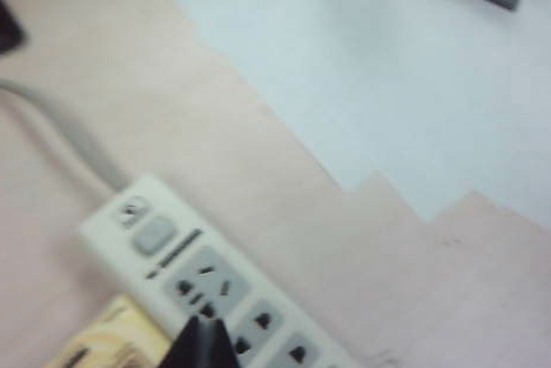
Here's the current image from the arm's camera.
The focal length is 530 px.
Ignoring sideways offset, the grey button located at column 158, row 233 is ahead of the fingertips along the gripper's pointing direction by 15.7 cm.
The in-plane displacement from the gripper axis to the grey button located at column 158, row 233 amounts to 4.7 cm to the left and 11.8 cm down.
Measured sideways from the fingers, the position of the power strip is 4.0 cm to the left.
